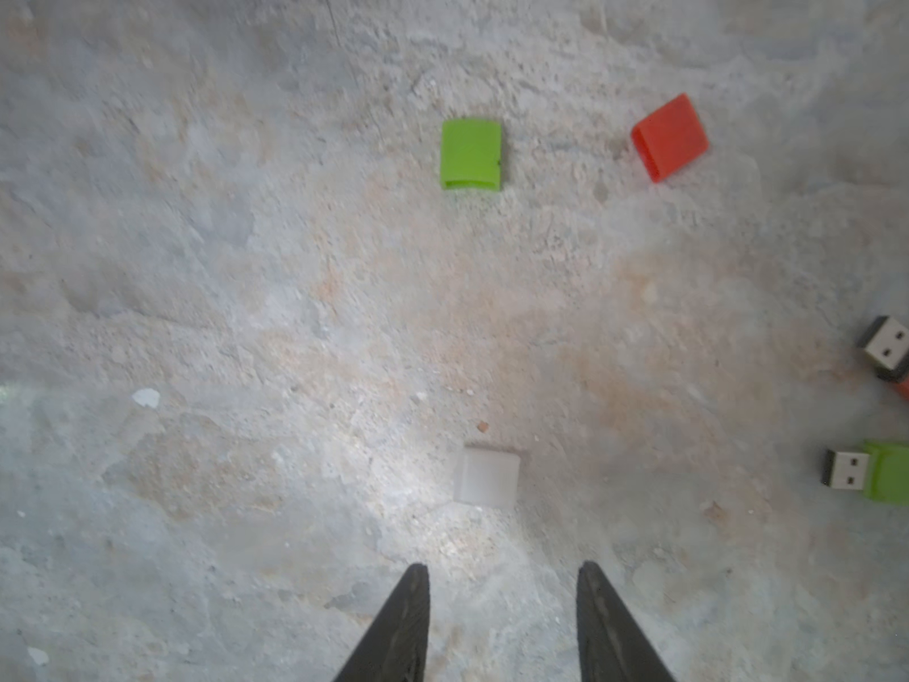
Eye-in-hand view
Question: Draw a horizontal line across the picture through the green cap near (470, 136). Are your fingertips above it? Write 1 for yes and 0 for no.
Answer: 0

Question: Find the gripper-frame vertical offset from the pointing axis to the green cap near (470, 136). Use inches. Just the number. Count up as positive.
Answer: +4

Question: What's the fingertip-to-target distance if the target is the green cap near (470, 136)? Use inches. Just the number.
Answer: 5

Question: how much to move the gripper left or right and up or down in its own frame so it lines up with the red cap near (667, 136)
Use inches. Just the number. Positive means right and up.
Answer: (+2, +4)

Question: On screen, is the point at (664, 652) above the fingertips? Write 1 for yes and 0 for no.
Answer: 0

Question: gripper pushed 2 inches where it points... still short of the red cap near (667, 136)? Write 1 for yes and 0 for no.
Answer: 1

